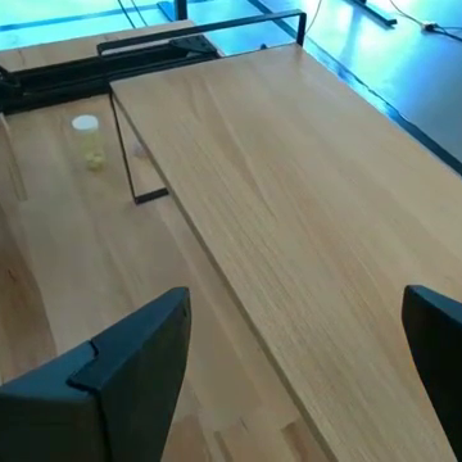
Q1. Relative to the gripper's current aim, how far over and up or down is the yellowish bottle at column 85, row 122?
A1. Jog 20.6 centimeters to the left and 0.9 centimeters up.

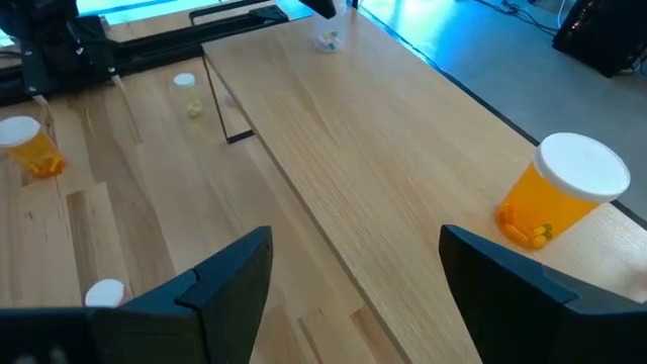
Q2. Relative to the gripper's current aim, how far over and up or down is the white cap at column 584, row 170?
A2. Jog 12.4 centimeters to the right and 0.2 centimeters up.

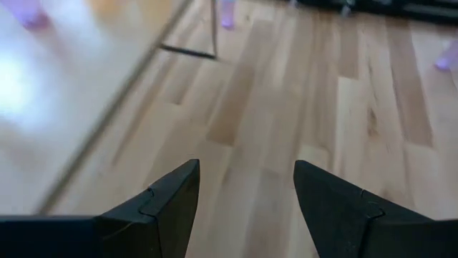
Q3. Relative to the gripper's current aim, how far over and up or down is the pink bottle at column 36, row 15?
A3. Jog 18.0 centimeters to the left and 8.2 centimeters up.

